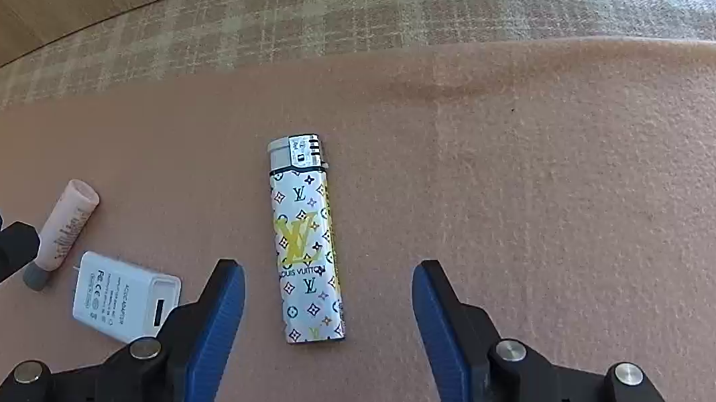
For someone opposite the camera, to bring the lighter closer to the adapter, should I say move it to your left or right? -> right
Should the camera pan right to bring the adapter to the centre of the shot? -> no
